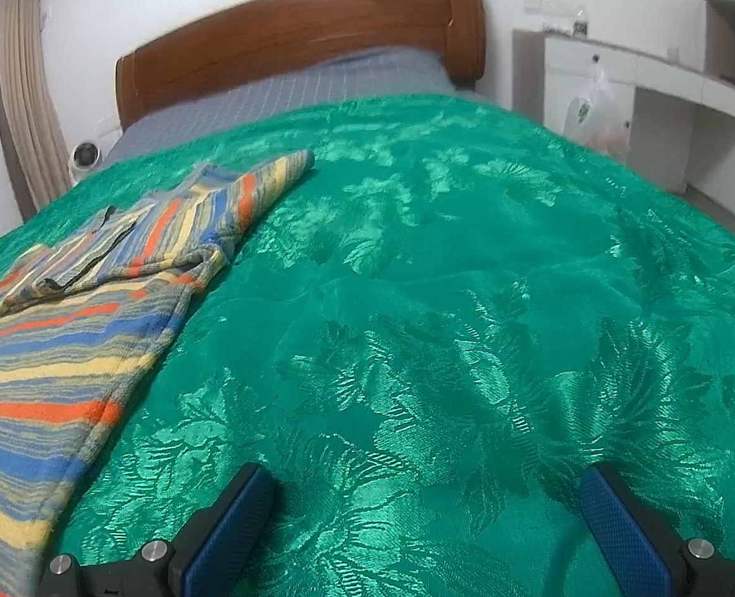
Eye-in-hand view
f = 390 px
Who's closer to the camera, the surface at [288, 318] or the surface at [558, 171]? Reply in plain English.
Looks like the surface at [288, 318].
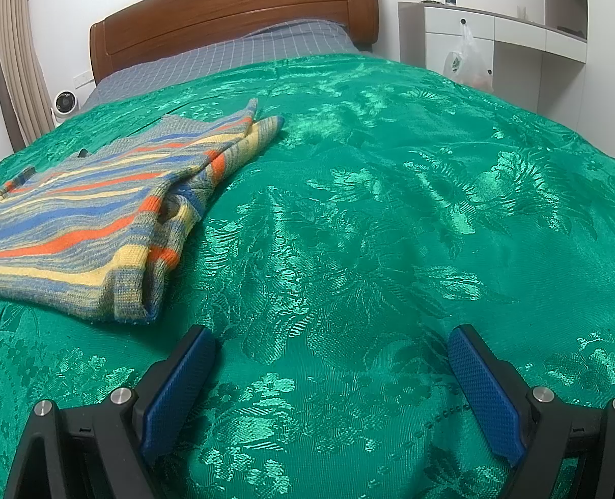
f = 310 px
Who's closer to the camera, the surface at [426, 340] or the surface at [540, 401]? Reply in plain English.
Looks like the surface at [540, 401].
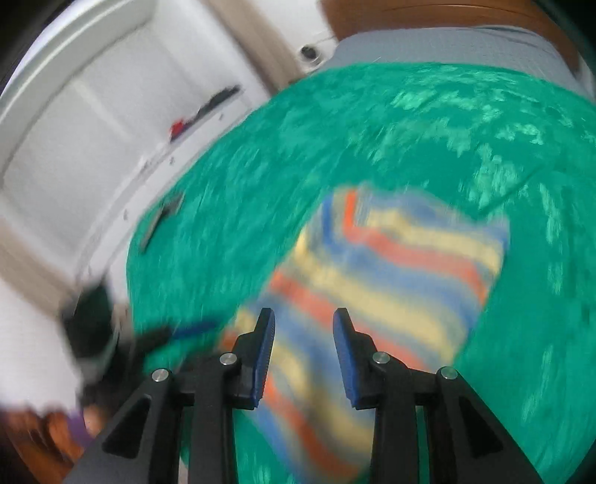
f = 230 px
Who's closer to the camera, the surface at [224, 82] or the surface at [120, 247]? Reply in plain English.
Looks like the surface at [120, 247].
